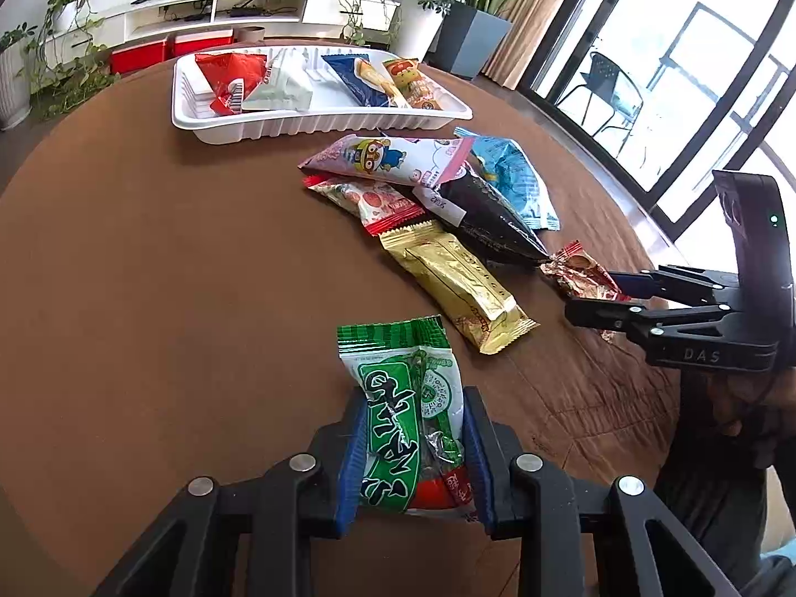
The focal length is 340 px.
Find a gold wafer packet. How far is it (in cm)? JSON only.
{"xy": [479, 306], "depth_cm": 18.9}
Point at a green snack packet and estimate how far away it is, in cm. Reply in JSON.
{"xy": [404, 366], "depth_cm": 10.8}
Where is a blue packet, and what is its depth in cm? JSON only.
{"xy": [507, 168], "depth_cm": 27.1}
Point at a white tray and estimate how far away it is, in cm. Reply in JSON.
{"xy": [213, 128], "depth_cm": 20.1}
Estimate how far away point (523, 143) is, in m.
0.409
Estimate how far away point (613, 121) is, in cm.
218.1
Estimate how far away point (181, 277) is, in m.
0.153
